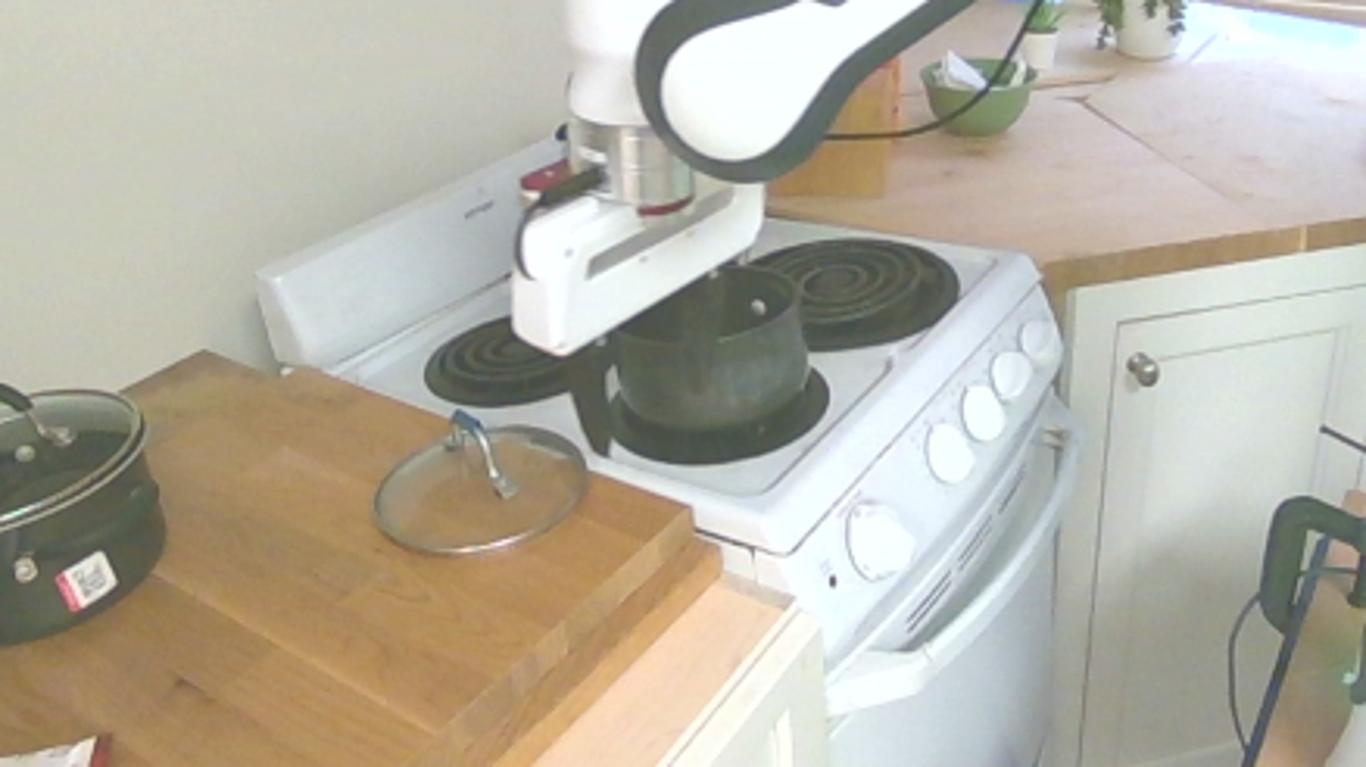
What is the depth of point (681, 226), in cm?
77.6
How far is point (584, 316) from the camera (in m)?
0.72
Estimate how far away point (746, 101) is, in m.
0.58
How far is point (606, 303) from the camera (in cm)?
73.7
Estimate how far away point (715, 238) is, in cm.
80.5
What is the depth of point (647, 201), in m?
0.72
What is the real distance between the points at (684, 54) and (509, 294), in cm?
20.6
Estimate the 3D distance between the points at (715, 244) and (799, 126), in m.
0.23
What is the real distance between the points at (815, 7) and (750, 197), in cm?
26.6
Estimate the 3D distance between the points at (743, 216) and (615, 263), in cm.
12.2
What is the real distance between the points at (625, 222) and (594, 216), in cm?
2.6
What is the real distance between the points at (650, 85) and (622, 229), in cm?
14.6
